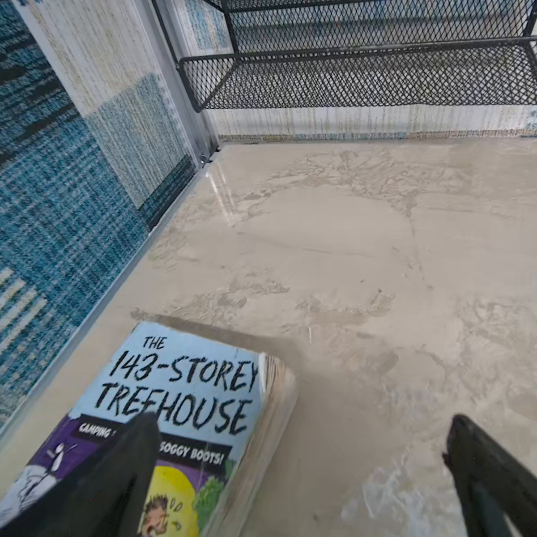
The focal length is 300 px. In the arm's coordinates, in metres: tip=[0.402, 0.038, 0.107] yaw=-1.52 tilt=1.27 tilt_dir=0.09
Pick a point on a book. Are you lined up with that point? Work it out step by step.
Book: pixel (185, 395)
Going straight down, the gripper lands at: (322, 497)
Error right in the image ≈ -0.076 m
Error up in the image ≈ 0.043 m
Image right, in the arm's axes = (cos(yaw), sin(yaw)) = (cos(-1.52), sin(-1.52)) = (0.051, -0.999)
Image up, in the arm's axes = (-sin(yaw), cos(yaw)) = (0.999, 0.051)
Move = error right × image right + error up × image up = -0.076 × (0.051, -0.999) + 0.043 × (0.999, 0.051) = (0.039, 0.078) m
New position = tip + move = (0.402, 0.038) + (0.039, 0.078) = (0.441, 0.116) m
Length of the move = √(0.039² + 0.078²) = 0.087 m
Lined up (within 0.02 m)? 0.087 ≥ 0.02, so no
